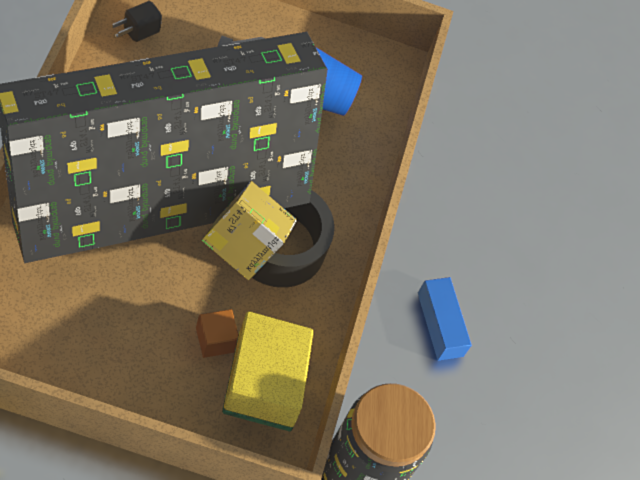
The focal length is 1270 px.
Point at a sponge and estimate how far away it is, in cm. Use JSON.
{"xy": [268, 372], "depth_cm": 119.7}
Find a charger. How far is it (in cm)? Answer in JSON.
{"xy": [140, 21], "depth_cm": 143.2}
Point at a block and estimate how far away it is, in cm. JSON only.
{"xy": [444, 318], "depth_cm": 133.0}
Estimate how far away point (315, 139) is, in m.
1.260
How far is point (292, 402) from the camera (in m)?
1.178
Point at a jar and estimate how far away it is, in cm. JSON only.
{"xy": [382, 436], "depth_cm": 113.5}
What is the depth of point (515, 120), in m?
1.514
